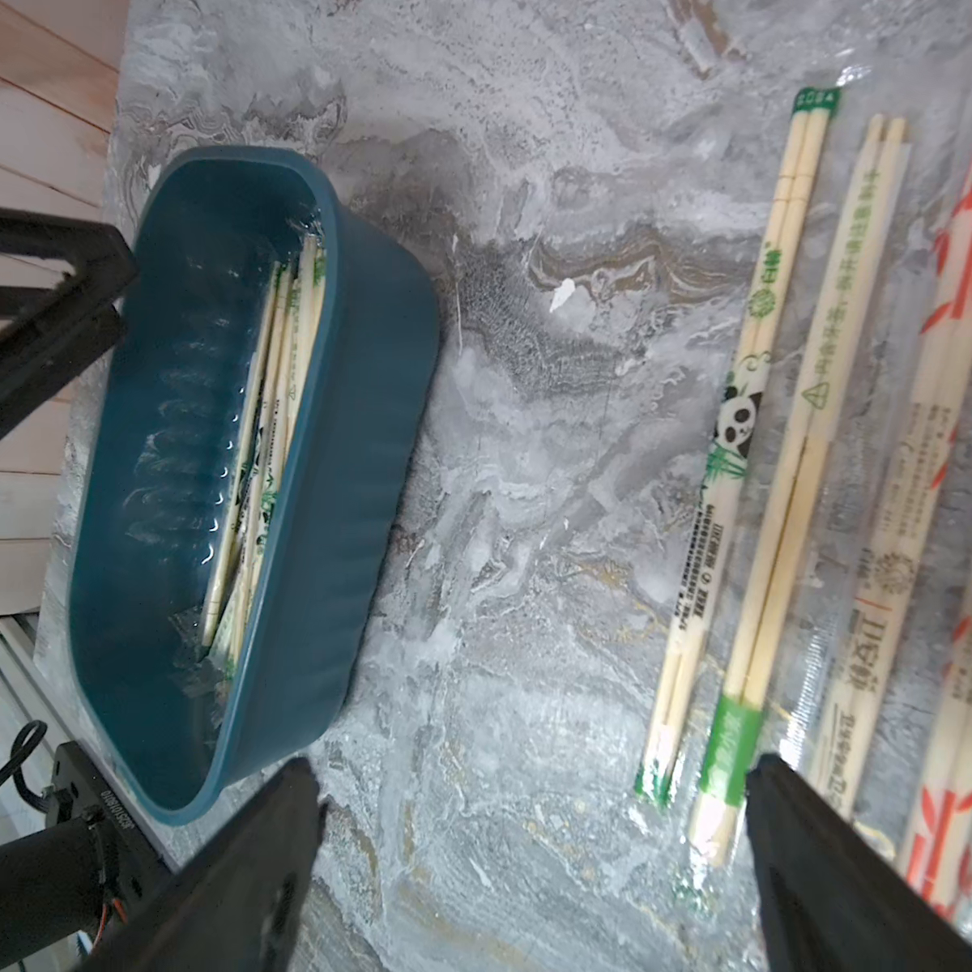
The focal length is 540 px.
Where would the panda land, bottom or top, once the image is given a quarter-turn counterclockwise?
(1) top
(2) bottom
1
From the camera's view, which way should the gripper move to get away from the panda: right or left?
(1) left
(2) right
1
